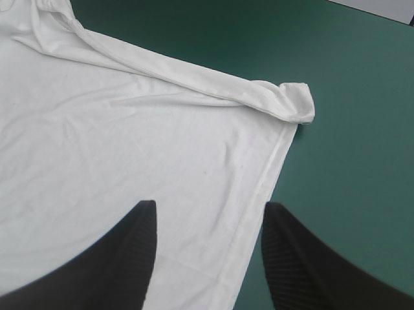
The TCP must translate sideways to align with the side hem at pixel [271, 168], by 8.5 centimetres right.
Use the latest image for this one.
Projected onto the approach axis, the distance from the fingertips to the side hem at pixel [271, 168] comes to 27.9 centimetres.
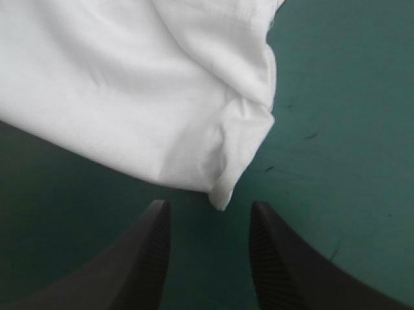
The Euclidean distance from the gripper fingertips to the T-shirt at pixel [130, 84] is 11.5 centimetres.
